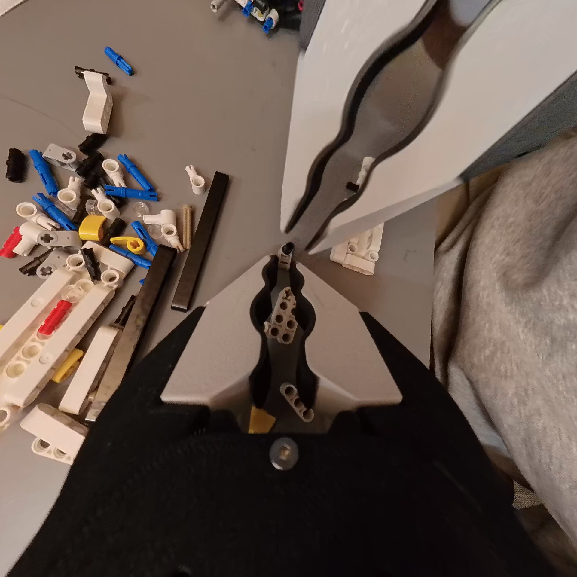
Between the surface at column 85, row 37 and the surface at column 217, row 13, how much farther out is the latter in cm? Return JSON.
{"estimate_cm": 3.0}
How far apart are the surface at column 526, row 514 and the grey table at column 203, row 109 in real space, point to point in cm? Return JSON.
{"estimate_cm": 38.8}
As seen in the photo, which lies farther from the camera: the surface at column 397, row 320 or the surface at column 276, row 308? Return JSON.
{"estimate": "surface at column 397, row 320"}
